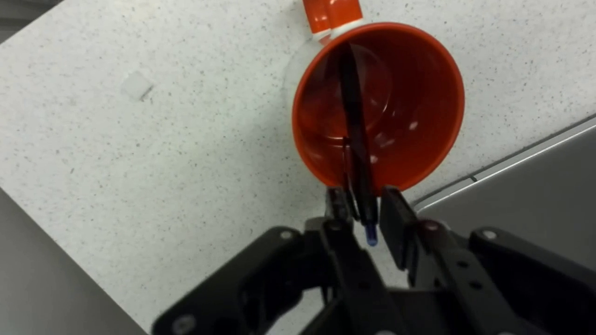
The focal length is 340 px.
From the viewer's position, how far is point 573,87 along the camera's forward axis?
26.5 centimetres

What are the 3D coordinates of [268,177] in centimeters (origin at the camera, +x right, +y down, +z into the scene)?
(-2.5, 0.7, 27.4)

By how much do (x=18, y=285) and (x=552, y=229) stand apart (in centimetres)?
46.9

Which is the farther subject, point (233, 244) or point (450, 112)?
point (233, 244)

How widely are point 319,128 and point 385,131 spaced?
0.152 ft

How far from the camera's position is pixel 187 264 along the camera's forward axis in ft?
0.976

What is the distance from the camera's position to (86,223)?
0.907 ft

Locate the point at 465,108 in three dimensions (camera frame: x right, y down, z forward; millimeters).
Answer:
(129, -47, 265)

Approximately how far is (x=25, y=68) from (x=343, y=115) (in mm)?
221

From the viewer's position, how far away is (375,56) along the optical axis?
0.773 feet

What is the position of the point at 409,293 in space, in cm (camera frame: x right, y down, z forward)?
(3.1, 3.5, 9.5)

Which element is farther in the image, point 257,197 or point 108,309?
point 108,309

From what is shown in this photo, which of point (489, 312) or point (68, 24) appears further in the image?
point (68, 24)

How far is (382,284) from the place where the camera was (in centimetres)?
9.1

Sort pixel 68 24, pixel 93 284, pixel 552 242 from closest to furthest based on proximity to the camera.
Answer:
pixel 68 24 → pixel 552 242 → pixel 93 284

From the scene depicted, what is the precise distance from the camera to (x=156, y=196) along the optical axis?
10.74 inches

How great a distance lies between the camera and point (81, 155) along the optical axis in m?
0.257

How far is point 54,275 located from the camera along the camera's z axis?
0.340 meters

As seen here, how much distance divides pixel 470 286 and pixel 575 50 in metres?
0.261

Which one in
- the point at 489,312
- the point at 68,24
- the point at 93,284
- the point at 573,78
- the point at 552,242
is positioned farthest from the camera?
the point at 93,284

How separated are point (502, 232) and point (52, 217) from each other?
309 millimetres

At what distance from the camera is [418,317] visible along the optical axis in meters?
0.086

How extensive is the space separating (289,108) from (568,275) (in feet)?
0.632
